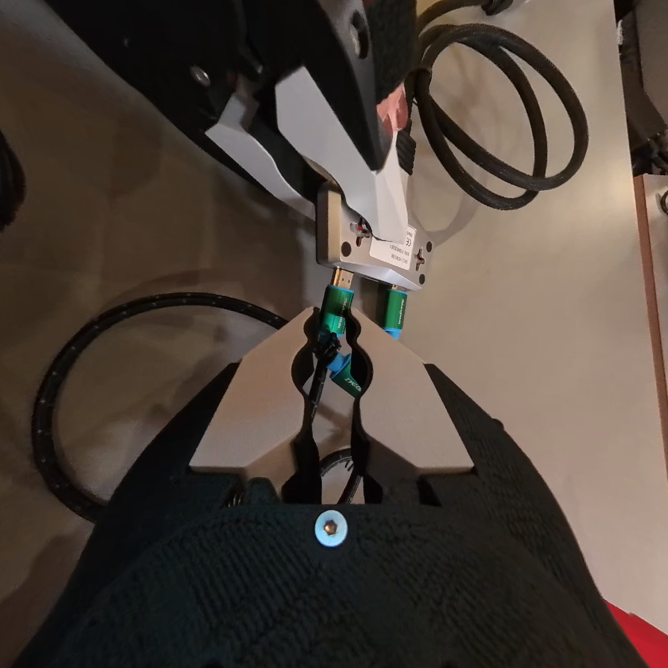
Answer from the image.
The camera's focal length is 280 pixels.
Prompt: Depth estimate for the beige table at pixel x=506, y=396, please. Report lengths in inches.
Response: Looks like 9.3 in.

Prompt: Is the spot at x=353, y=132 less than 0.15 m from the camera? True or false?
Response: True

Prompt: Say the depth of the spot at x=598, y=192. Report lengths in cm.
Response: Roughly 28.2 cm from the viewpoint.

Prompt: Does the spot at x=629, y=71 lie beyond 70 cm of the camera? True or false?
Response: False

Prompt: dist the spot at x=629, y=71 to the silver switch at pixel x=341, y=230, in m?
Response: Estimated: 0.475 m.

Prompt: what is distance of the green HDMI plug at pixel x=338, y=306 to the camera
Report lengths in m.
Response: 0.148 m, roughly.

